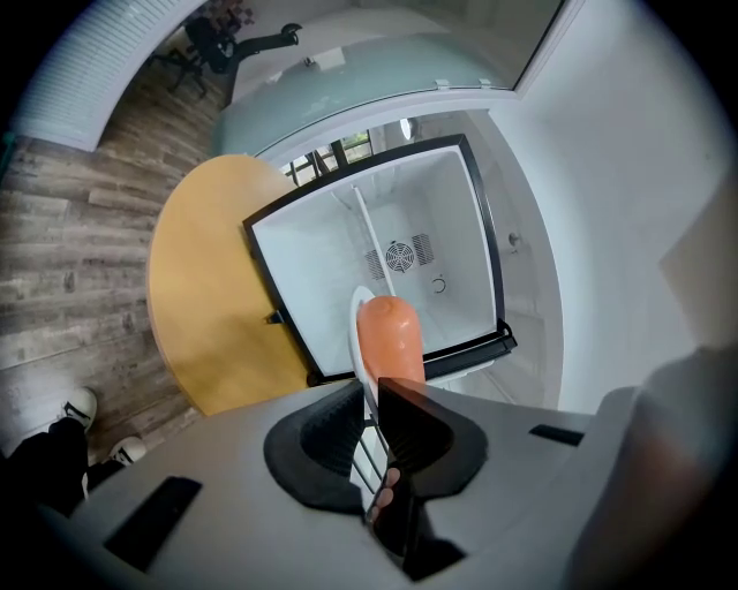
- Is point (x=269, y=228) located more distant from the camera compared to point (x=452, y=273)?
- no
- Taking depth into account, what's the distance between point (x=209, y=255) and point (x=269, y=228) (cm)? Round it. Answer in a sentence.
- As the crow flies, point (x=209, y=255) to point (x=269, y=228) is 13 cm.
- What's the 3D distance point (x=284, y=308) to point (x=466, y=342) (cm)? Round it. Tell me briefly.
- Straight-line distance, point (x=284, y=308) to point (x=466, y=342): 40 cm.
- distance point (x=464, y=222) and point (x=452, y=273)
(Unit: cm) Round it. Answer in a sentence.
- Going straight from point (x=464, y=222) to point (x=452, y=273) covers 20 cm.
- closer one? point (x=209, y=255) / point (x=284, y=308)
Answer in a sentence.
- Measured from the camera, the closer of point (x=209, y=255) and point (x=284, y=308) is point (x=209, y=255).
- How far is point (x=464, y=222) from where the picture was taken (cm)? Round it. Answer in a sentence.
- Relative to the camera, point (x=464, y=222) sits at a depth of 32 cm.
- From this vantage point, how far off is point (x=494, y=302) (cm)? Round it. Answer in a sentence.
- Measured from the camera, point (x=494, y=302) is 32 cm away.
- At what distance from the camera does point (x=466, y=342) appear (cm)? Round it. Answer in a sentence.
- The depth at point (x=466, y=342) is 34 cm.
